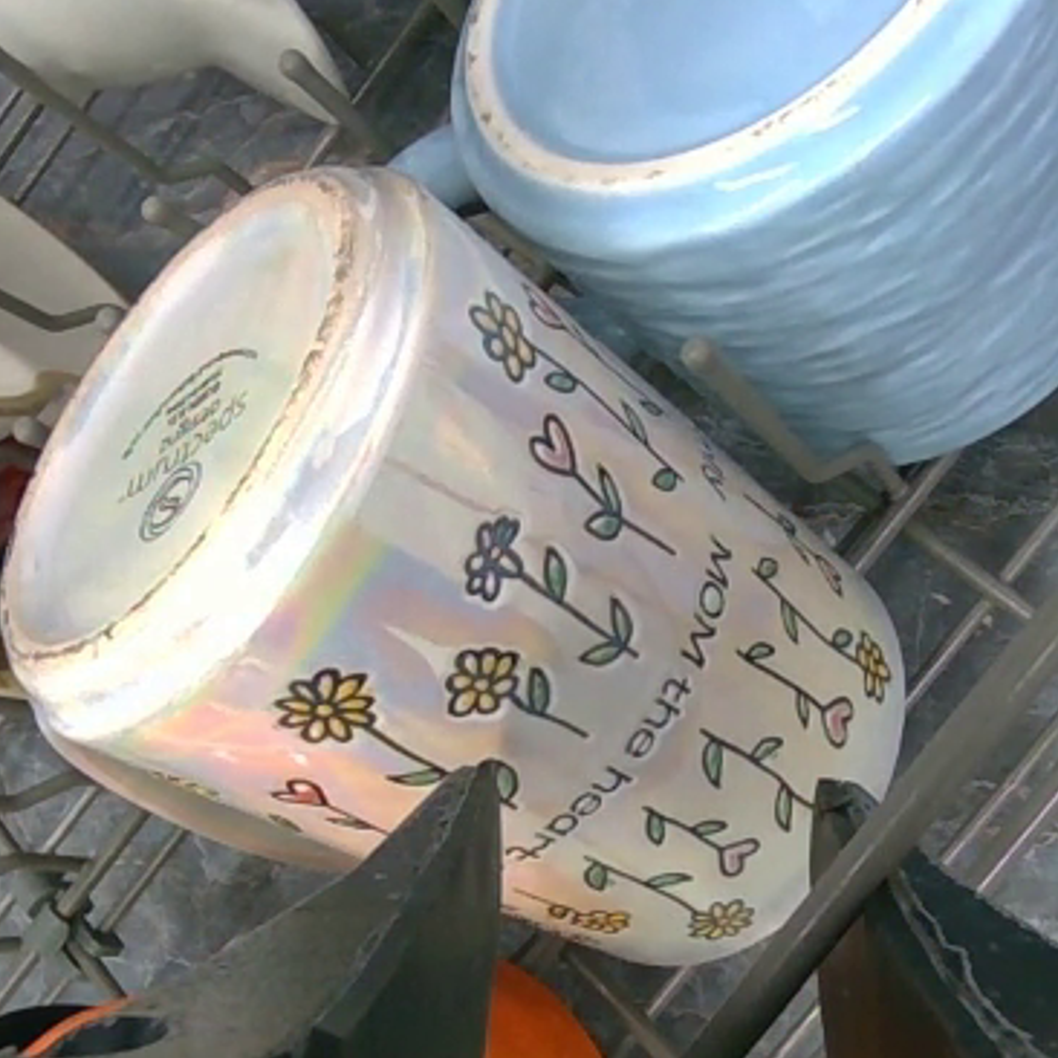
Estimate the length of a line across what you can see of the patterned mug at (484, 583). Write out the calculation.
Physical size ≈ 8.1 cm
Opposite edges: (283, 824), (648, 387)
Size in pixels = √((648 − 283)² + (824 − 387)²) = 569 px
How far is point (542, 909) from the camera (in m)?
0.20
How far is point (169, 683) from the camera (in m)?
0.15
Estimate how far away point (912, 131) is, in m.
0.17
